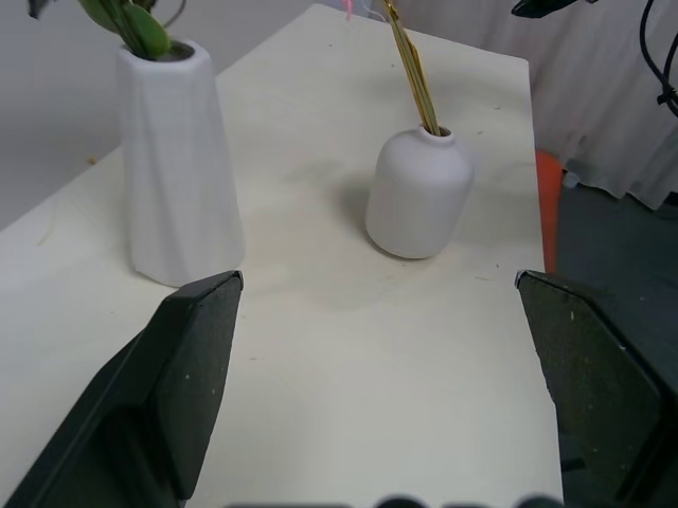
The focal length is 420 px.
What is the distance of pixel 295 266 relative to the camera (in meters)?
0.302

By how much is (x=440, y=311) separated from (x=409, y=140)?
118 mm

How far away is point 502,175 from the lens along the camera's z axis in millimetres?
426

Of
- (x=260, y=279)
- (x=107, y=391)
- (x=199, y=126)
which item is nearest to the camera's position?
(x=107, y=391)

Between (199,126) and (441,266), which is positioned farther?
(441,266)

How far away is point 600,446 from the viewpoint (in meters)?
0.071

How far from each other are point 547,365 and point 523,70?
691mm

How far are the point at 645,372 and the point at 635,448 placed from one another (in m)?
0.012

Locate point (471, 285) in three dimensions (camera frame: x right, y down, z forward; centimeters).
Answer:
(9.8, 2.1, 31.2)

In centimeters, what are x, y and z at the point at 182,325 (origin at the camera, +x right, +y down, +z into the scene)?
(-2.6, 1.1, 7.0)

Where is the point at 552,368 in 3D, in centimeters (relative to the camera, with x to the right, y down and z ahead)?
(4.4, 2.3, 8.6)

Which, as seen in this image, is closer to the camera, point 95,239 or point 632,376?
point 632,376

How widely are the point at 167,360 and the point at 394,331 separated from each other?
22.3cm

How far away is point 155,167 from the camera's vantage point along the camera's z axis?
21.6 centimetres

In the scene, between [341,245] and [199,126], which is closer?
[199,126]

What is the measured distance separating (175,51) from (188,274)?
130mm

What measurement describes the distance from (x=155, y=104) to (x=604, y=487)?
215 mm

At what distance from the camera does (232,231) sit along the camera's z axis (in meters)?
0.276

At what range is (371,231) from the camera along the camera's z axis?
0.319m

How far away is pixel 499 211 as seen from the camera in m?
0.382

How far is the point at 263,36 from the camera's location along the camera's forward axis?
0.585 m

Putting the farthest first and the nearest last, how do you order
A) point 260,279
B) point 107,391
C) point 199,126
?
point 260,279 > point 199,126 > point 107,391

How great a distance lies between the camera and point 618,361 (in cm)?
6.6
